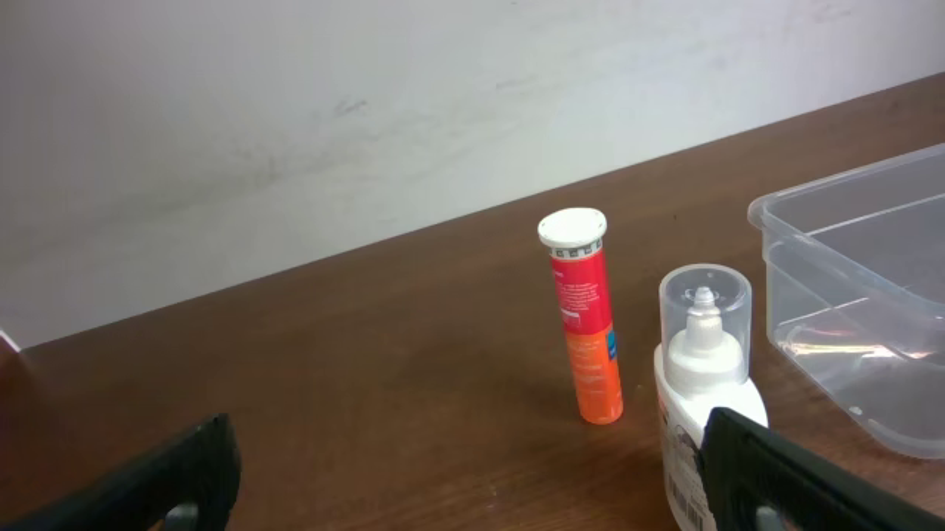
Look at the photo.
Along the tool's pointing axis, how far past the tip is the white cap at (572, 227)?
0.15 m.
Along the tool's pointing axis, how far past the tip is the white bottle?
0.07 m.
